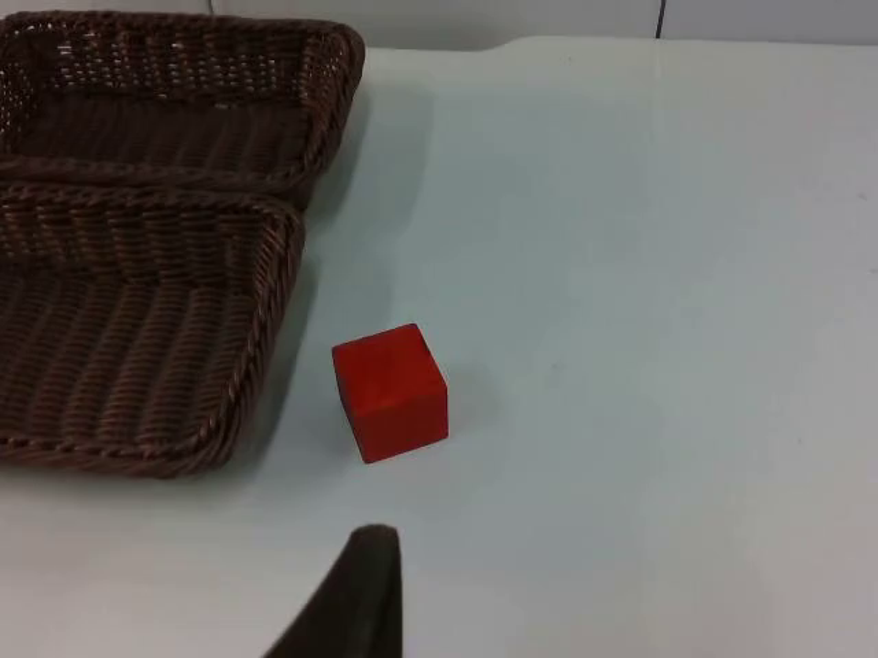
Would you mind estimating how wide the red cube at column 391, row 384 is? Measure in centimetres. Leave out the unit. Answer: 5.2
